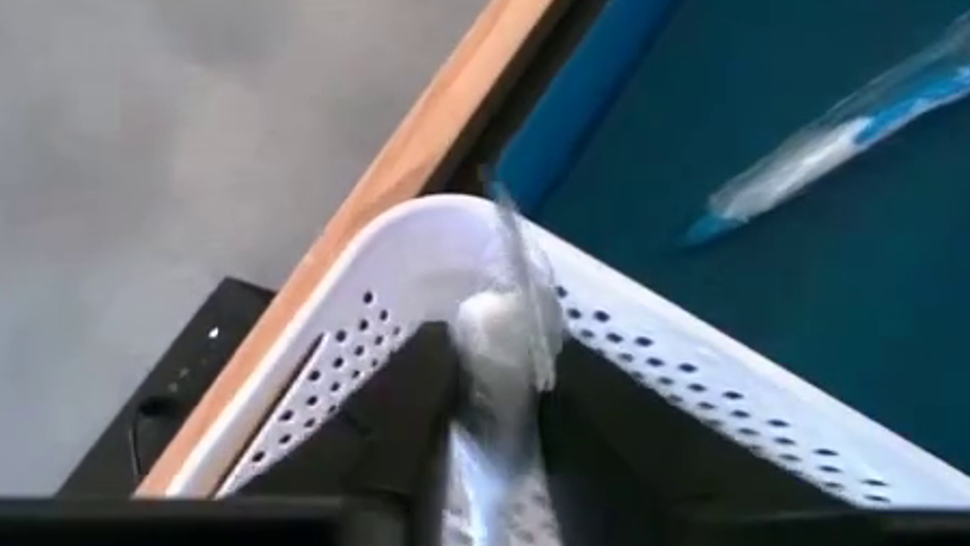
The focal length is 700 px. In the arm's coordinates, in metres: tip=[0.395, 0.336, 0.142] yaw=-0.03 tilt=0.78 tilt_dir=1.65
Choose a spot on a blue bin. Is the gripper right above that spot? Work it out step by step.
Blue bin: at (902, 91)
Going straight down, the gripper lands at: (493, 369)
Gap right in the image ≈ 0.132 m
Gap up in the image ≈ 0.108 m
Image right, in the arm's axes = (cos(yaw), sin(yaw)) = (cos(-0.03), sin(-0.03)) = (1.000, -0.030)
Image up, in the arm's axes = (-sin(yaw), cos(yaw)) = (0.030, 1.000)
Move = gap right × image right + gap up × image up = 0.132 × (1.000, -0.030) + 0.108 × (0.030, 1.000) = (0.135, 0.104) m
New position = tip + move = (0.395, 0.336) + (0.135, 0.104) = (0.530, 0.440) m
Length of the move = √(0.135² + 0.104²) = 0.170 m
Lined up (within 0.02 m)? 0.170 ≥ 0.02, so no
